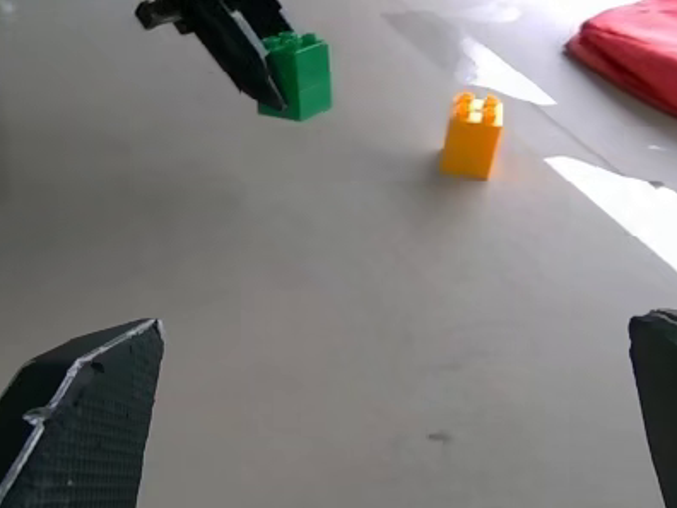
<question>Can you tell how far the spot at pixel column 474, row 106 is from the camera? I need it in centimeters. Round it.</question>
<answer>Looks like 41 cm.</answer>
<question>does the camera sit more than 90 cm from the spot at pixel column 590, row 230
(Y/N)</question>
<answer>N.</answer>
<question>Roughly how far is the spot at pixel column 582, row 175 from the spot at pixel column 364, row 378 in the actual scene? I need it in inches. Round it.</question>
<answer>9 in</answer>
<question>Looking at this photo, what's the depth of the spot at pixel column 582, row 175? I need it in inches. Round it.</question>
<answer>Estimated at 17 in.</answer>
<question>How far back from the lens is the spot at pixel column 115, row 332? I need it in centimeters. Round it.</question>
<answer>About 9 cm from the camera.</answer>
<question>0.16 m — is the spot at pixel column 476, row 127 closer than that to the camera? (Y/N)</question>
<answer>N.</answer>
